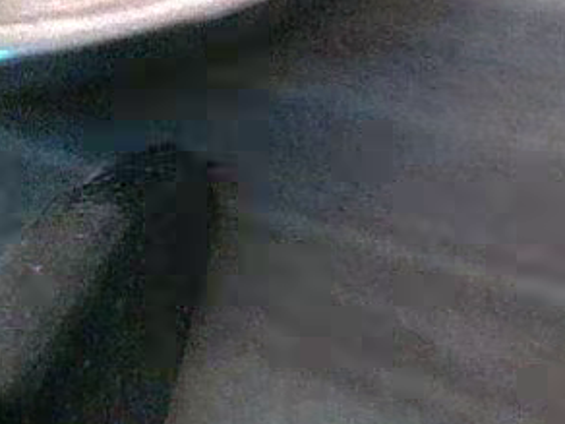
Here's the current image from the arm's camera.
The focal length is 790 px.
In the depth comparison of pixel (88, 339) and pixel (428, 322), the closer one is pixel (88, 339).
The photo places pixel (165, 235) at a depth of 8.3 centimeters.
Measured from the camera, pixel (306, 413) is 8.8 centimeters away.
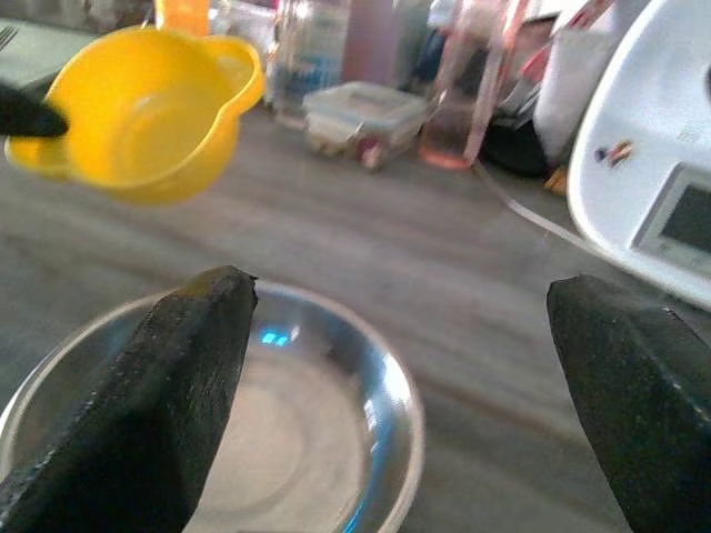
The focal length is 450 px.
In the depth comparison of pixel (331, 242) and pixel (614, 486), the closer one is pixel (614, 486).
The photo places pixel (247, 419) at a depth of 20.3 centimeters.
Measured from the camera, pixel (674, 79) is 38.3 centimeters away.
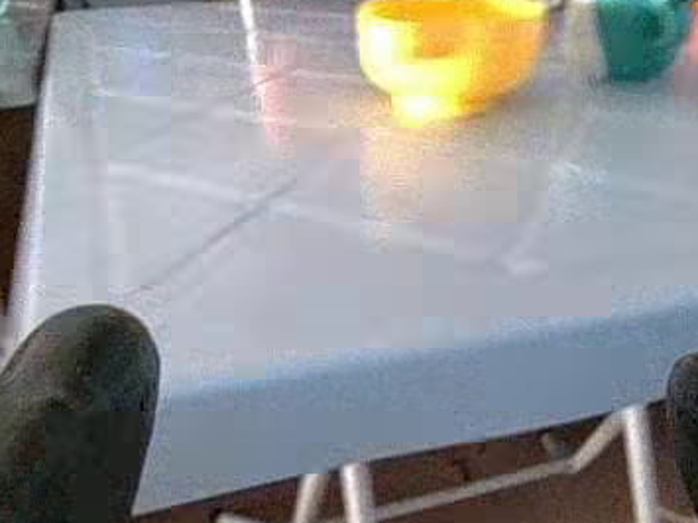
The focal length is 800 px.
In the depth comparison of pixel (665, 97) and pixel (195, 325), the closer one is pixel (195, 325).
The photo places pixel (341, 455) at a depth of 23.9 centimeters.
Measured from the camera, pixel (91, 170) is 38.5 centimeters away.
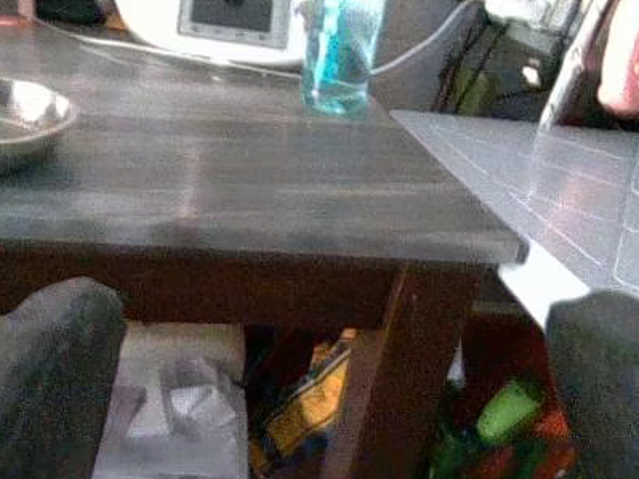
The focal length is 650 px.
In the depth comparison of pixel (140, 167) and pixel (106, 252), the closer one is pixel (106, 252).
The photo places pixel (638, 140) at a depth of 75.2 centimeters.
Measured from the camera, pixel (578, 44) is 71.4 centimeters away.
